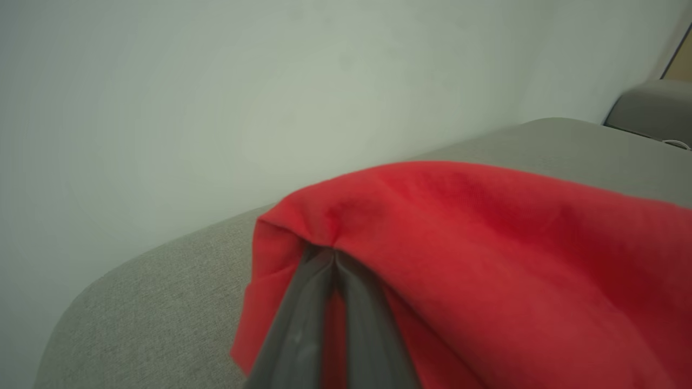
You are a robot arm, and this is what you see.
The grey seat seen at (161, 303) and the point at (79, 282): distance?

About 21.9 centimetres.

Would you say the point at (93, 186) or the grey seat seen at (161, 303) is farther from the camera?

The point at (93, 186).

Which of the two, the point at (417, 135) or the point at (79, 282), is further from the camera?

The point at (417, 135).

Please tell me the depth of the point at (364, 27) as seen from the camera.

About 30.1 centimetres.

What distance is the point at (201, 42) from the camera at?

About 24.0 centimetres.

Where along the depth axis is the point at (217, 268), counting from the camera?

About 20.9 centimetres.

